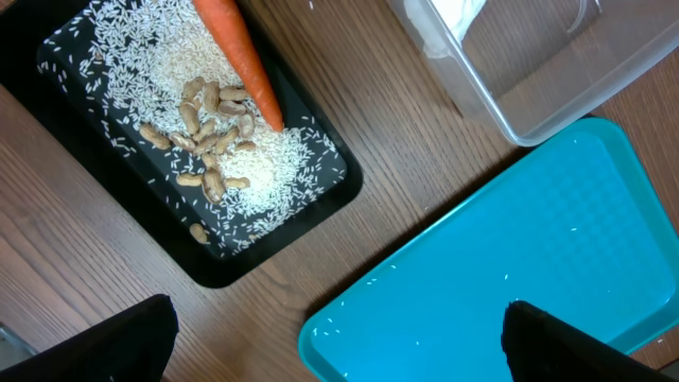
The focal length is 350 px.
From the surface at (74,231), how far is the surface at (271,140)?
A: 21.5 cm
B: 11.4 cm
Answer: A
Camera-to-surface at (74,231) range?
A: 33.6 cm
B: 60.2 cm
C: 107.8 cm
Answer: A
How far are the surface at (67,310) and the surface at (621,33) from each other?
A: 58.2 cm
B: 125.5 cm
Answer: A
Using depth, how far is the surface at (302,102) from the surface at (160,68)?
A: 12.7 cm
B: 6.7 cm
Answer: A
